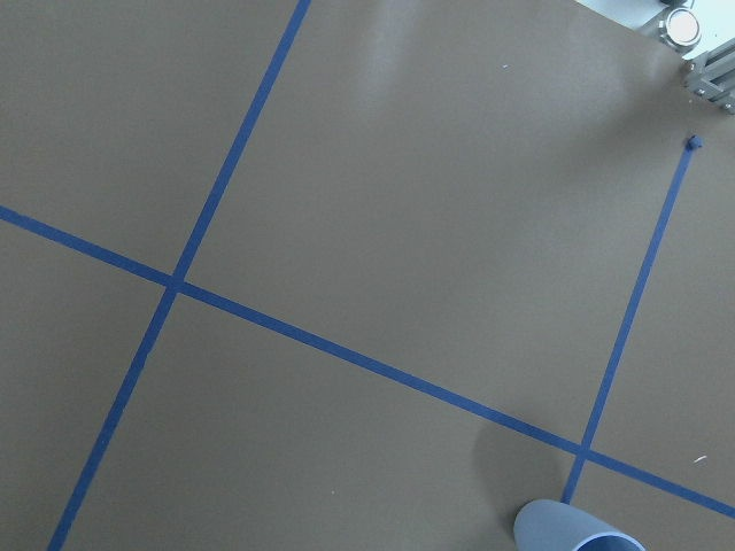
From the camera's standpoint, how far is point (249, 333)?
18.00 inches

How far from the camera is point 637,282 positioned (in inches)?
20.38

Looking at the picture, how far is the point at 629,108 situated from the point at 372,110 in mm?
257

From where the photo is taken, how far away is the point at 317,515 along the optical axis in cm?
45.9

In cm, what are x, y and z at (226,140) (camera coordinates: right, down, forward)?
(-12.2, -11.9, 46.1)

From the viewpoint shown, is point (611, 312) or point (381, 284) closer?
point (381, 284)

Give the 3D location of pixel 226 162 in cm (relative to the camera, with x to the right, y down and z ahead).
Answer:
(-12.2, -10.0, 46.0)

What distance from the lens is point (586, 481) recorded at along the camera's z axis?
0.50 m

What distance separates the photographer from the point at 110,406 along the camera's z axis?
0.44m

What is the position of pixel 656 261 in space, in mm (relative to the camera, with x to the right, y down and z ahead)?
(282, -17, 522)

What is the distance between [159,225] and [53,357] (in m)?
0.14

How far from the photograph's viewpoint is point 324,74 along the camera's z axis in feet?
1.57

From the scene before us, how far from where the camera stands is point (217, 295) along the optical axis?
1.491 feet

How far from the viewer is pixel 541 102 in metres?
0.51

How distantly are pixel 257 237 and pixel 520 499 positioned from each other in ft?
1.10

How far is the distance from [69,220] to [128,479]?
0.22 m

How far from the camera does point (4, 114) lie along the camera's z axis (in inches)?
17.06

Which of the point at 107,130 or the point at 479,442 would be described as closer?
the point at 107,130

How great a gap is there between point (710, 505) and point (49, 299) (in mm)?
634

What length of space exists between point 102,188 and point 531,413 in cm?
42.4

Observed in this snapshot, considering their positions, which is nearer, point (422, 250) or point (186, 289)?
point (186, 289)
